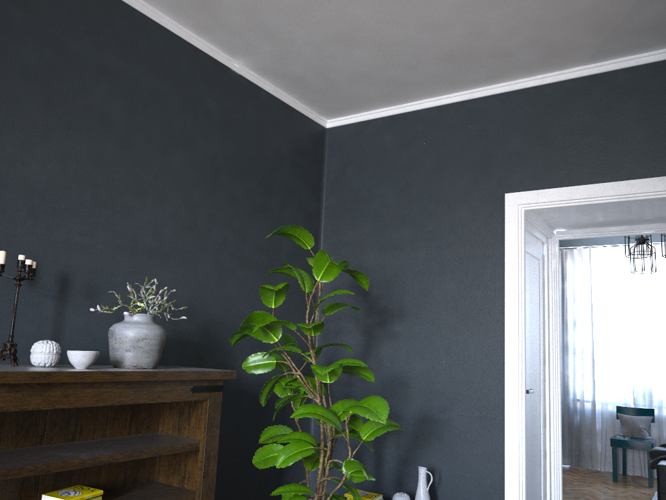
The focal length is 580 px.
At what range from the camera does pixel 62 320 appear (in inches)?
99.0

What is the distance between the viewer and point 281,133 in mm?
3897

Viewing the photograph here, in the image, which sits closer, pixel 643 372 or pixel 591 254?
pixel 643 372

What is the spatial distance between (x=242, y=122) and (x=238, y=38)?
20.2 inches

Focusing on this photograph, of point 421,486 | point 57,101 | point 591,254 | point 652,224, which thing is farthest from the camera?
point 591,254

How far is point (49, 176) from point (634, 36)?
2.99 meters

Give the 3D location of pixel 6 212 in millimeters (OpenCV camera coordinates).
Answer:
(-1323, -189, 2334)

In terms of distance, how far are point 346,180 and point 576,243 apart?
191 inches

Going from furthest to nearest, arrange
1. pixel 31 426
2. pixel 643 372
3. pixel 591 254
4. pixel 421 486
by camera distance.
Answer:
pixel 591 254 → pixel 643 372 → pixel 421 486 → pixel 31 426

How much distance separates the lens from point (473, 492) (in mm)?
3360

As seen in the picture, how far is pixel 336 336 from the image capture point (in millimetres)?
4034

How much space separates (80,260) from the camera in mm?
2604

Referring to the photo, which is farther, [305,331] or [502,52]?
[502,52]

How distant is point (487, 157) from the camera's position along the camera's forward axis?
3.64 m

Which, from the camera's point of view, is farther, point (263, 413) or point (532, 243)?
point (532, 243)

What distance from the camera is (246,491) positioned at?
3450mm

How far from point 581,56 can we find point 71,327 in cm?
304

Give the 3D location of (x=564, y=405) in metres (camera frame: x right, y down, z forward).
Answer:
(2.96, 1.87, 7.37)

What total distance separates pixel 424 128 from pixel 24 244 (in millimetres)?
2572

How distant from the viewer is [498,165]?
359 cm

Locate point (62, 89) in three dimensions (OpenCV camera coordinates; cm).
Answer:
(-120, -75, 257)

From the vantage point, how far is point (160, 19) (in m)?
3.05

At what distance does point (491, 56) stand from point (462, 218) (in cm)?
97
